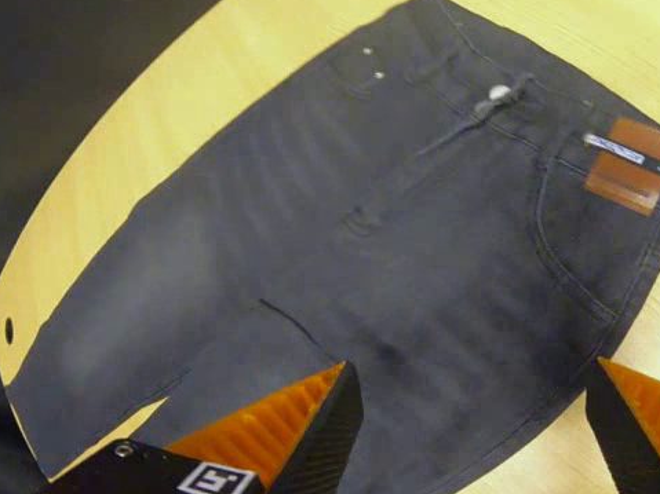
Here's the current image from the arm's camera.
### what depth is the waistband seen at column 569, row 95 at
Reply in plain English.
The estimated depth of the waistband seen at column 569, row 95 from the camera is 24 cm.

### Does the point at column 296, row 220 fall at a range of less than 10 cm from the camera?
Nope

### Camera distance of the point at column 575, row 405? Reply in plain English.
The point at column 575, row 405 sits 20 cm from the camera.

### The point at column 430, row 202 is how far from the camera? Reply in plain English.
The z-distance from the camera to the point at column 430, row 202 is 27 cm.

### Roughly how far is the point at column 296, row 220 from the waistband seen at column 569, row 95 in the actual scene? Reply in plain English.
The vector from the point at column 296, row 220 to the waistband seen at column 569, row 95 has a length of 22 cm.

### Which one is closer up, the point at column 139, row 226 or the point at column 572, row 123? Reply in plain English.
Of the point at column 139, row 226 and the point at column 572, row 123, nearest the camera position is the point at column 572, row 123.

### How far from the camera would you say the point at column 584, row 132 is? Reply in plain English.
The camera sees the point at column 584, row 132 at a depth of 23 cm.

